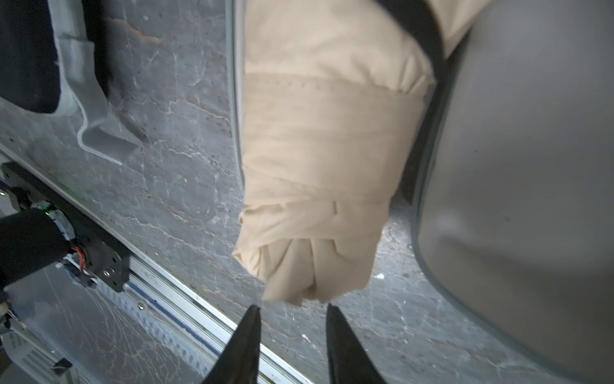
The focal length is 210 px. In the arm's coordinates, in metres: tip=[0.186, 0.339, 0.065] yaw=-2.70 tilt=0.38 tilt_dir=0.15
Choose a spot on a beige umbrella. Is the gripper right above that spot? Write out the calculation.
Beige umbrella: pixel (337, 80)
Going straight down, the gripper lands at: (327, 244)
Gap right in the picture ≈ 0.011 m
Gap up in the picture ≈ 0.088 m
Picture right, in the arm's axes = (cos(yaw), sin(yaw)) = (cos(-2.70), sin(-2.70)) = (-0.904, -0.427)
Picture up, in the arm's axes = (-sin(yaw), cos(yaw)) = (0.427, -0.904)
Move = gap right × picture right + gap up × picture up = 0.011 × (-0.904, -0.427) + 0.088 × (0.427, -0.904) = (0.028, -0.084) m
Goal = tip + move = (0.186, 0.339) + (0.028, -0.084) = (0.214, 0.255) m
Distance to move = √(0.028² + (-0.084)²) = 0.089 m
Lined up (within 0.02 m)? 0.089 ≥ 0.02, so no
